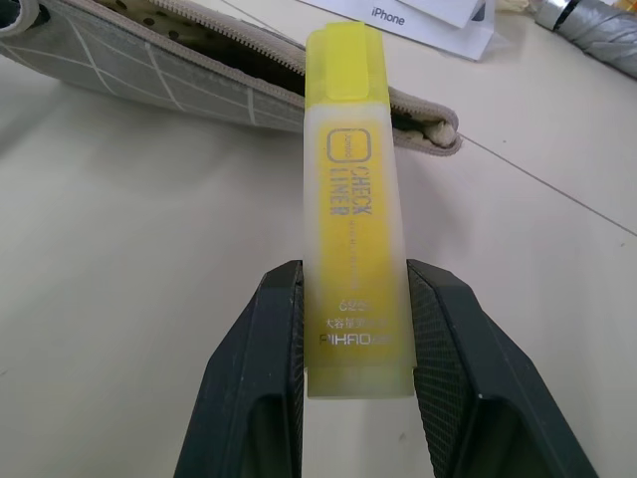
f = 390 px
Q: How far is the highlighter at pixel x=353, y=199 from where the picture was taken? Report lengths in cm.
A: 9.8 cm
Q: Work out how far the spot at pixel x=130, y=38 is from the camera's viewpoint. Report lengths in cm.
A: 14.7 cm
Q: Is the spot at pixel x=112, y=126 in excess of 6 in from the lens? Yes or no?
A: yes
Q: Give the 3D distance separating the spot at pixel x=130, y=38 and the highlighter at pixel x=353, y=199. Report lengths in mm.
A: 114 mm
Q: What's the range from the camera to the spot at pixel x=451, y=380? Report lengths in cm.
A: 6.4 cm
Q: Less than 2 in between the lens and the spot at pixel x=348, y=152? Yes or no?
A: no
